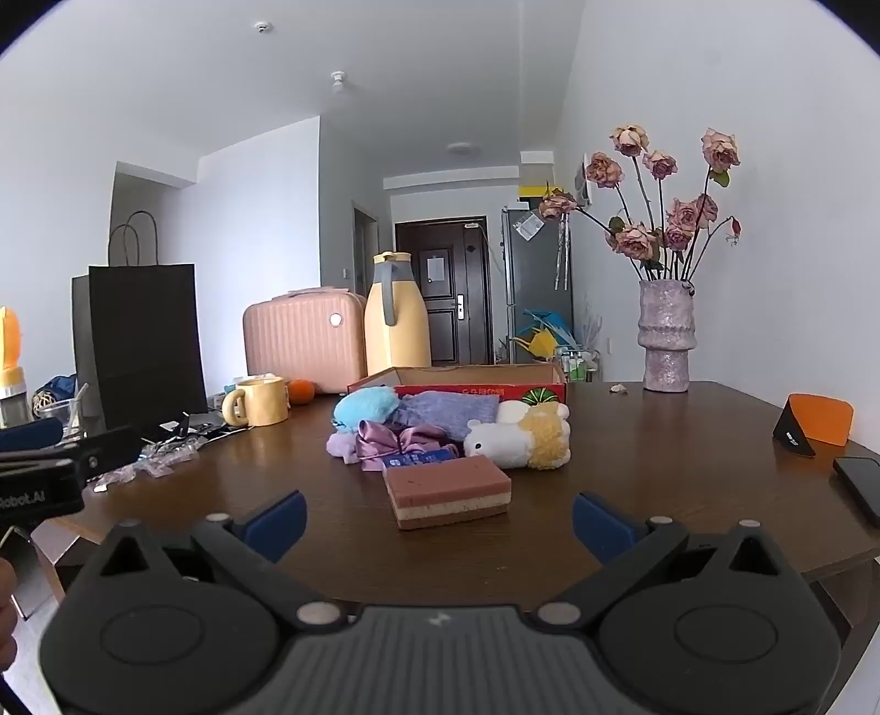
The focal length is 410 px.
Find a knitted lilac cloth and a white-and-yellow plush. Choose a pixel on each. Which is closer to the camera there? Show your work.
Knitted lilac cloth: pixel (448, 412), depth ≈ 51.7 cm
White-and-yellow plush: pixel (520, 434), depth ≈ 43.0 cm
Compare the depths: 43.0 < 51.7
Closer: white-and-yellow plush
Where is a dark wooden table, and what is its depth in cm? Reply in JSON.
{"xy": [632, 440], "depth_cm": 51.0}
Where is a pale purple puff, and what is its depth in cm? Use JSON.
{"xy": [341, 443], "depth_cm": 49.7}
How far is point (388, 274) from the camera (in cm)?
77.2
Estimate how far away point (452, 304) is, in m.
5.125
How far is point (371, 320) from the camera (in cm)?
84.2
